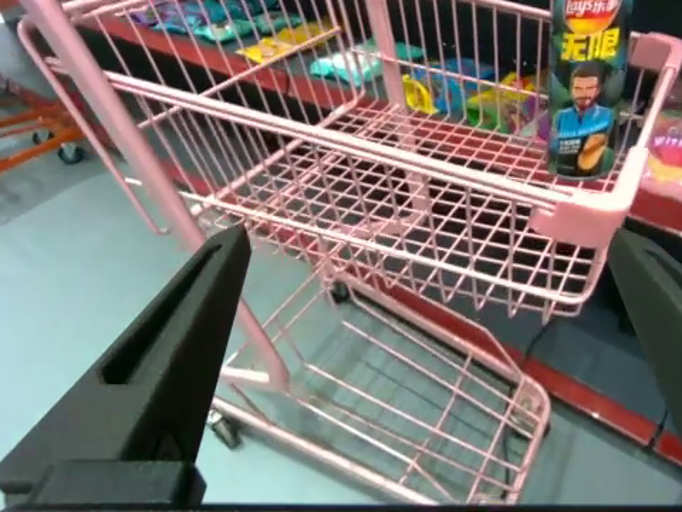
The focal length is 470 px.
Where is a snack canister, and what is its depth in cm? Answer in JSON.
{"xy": [588, 47], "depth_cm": 38.7}
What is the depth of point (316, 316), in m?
1.10
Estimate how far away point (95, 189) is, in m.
1.54
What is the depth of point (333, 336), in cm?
106.3
